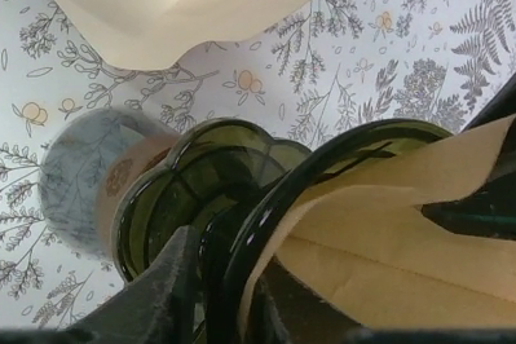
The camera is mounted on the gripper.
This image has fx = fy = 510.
Q1. how far till the fingertips are even with the tan-brown paper coffee filter seen at [357, 239]
(in millimeters)
A1. Around 5 mm forward.

Q2. In the left-right direction, how far is the tan-brown paper coffee filter seen at [357, 239] from the fingers? (in millimeters)
A2. 44 mm right, approximately.

